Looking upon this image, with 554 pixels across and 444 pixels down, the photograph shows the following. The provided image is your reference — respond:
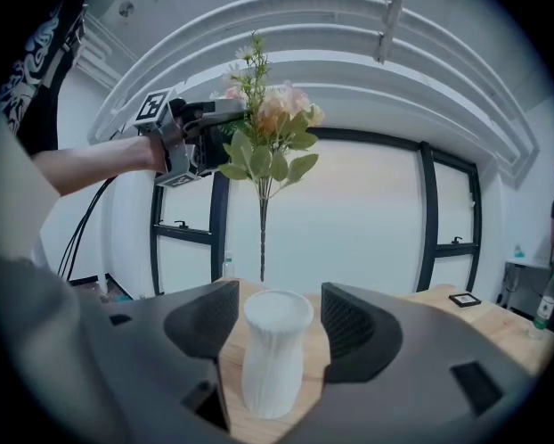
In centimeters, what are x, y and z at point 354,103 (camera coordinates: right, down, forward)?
(46.8, -71.9, 58.2)

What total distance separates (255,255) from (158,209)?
1.206m

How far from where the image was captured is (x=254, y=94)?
0.466ft

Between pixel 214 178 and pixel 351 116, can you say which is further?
pixel 214 178

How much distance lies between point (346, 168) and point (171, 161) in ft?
3.476

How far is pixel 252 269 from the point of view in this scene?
3.407 feet

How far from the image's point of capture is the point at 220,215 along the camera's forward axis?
0.997 meters

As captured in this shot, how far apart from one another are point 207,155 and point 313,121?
177 millimetres

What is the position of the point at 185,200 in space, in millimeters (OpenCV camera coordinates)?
(-894, -208, 1164)

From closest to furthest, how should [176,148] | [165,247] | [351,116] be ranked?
1. [176,148]
2. [351,116]
3. [165,247]

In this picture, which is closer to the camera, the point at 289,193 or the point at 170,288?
the point at 289,193

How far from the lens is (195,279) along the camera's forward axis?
110.3 centimetres

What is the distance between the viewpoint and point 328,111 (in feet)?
2.269

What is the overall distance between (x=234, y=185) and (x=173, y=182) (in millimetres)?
957

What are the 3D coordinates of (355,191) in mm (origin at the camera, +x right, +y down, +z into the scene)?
(583, -225, 892)

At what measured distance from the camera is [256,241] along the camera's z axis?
1033 mm

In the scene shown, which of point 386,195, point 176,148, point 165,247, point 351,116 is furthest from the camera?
point 165,247

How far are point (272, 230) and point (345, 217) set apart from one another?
541 millimetres

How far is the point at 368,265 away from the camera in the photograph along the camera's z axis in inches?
34.33

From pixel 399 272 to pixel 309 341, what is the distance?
3.328ft

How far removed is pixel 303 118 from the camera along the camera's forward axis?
0.147 metres

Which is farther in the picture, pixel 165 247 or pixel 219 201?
pixel 165 247

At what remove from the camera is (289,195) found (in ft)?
3.235
